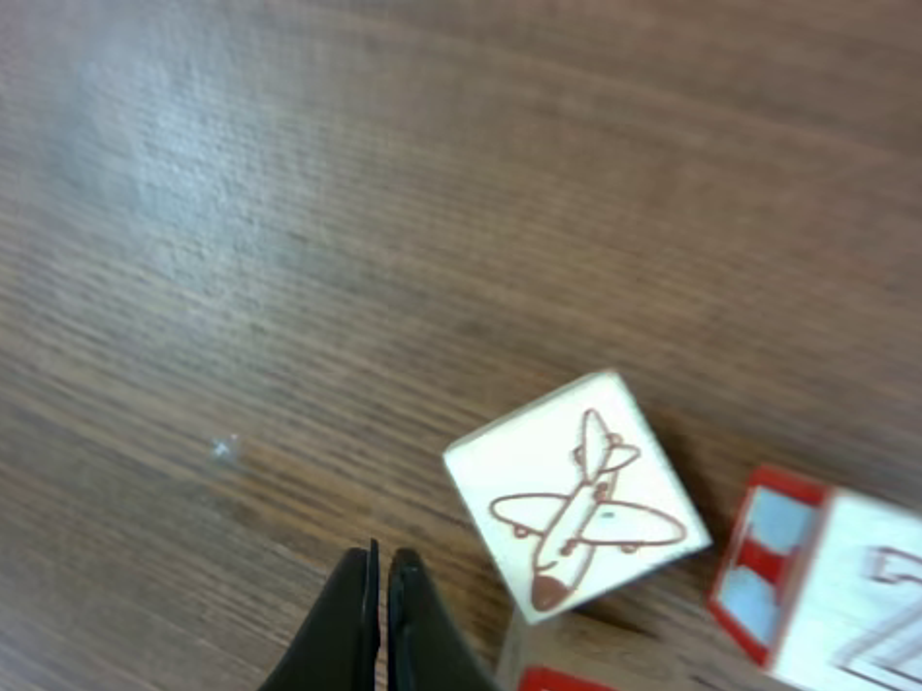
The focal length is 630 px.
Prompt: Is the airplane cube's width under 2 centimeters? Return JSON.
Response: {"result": false}

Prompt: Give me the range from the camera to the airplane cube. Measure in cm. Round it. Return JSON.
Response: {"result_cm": 10}

